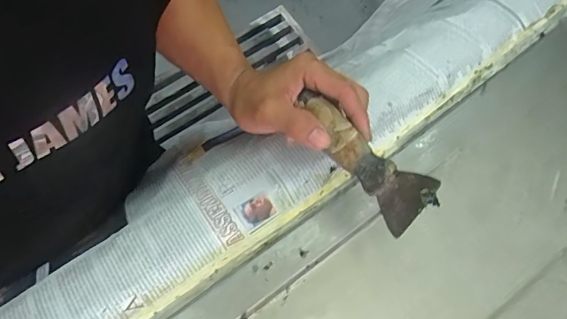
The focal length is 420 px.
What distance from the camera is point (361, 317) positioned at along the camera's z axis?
358mm

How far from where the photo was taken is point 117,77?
28.8 centimetres

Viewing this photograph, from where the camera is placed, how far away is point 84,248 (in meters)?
0.38

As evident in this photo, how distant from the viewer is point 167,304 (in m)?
0.36

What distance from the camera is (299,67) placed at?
35.4 cm

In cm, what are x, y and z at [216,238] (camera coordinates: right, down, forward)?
(-5.9, 6.9, 37.0)

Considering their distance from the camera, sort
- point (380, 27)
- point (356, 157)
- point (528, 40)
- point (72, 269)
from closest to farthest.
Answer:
point (356, 157), point (72, 269), point (528, 40), point (380, 27)

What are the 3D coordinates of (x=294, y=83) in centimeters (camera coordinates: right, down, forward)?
(0.9, -6.4, 35.5)

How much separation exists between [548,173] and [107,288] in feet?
1.44

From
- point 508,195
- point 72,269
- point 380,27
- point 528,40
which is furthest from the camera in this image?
point 380,27

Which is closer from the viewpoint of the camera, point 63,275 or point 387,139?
point 63,275

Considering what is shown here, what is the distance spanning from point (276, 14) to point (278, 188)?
1.19 metres

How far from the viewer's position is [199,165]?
1.377ft

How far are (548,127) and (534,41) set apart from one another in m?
0.11

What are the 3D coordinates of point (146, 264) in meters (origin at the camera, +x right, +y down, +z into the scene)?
(-0.117, 0.089, 0.362)

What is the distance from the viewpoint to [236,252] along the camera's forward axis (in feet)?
1.24

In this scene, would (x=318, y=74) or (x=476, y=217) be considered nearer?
(x=318, y=74)

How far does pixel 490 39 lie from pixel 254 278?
0.37 meters

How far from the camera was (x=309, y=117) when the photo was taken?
0.34 metres

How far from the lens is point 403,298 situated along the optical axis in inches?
14.36

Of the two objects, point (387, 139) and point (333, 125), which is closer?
point (333, 125)

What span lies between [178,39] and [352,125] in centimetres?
19.1

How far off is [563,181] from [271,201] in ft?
0.98
